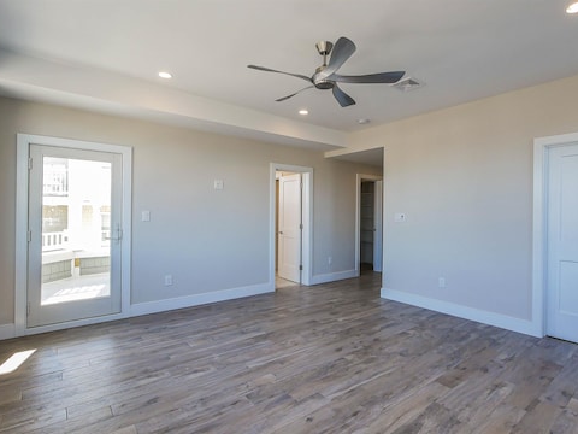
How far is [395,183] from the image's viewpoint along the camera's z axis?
480 cm

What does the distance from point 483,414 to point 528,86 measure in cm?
330

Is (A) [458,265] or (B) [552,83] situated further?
(A) [458,265]

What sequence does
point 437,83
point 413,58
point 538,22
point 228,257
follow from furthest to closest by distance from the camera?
point 228,257
point 437,83
point 413,58
point 538,22

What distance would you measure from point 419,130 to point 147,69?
3.49m

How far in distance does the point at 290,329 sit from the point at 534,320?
8.84 feet

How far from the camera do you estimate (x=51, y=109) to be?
3.72 m

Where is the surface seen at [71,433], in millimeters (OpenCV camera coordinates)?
(-1286, 1291, 2027)

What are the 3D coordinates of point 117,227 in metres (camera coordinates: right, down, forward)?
(-2.09, 0.12, 4.13)

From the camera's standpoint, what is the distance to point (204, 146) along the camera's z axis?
471 cm

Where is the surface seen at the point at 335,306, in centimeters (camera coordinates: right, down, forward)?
(68, 128, 454)

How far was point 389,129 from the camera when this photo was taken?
16.1 ft

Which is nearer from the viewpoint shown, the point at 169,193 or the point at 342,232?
the point at 169,193

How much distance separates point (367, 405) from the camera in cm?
220

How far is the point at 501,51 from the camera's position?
2.62m

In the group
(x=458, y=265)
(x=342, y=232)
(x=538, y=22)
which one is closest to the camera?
(x=538, y=22)

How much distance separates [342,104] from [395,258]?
2.76 meters

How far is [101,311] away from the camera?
4.06m

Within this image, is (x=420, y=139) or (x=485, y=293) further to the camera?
(x=420, y=139)

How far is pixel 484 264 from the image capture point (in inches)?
148

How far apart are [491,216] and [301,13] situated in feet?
10.2

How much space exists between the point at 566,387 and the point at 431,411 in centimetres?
120

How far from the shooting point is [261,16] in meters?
2.33
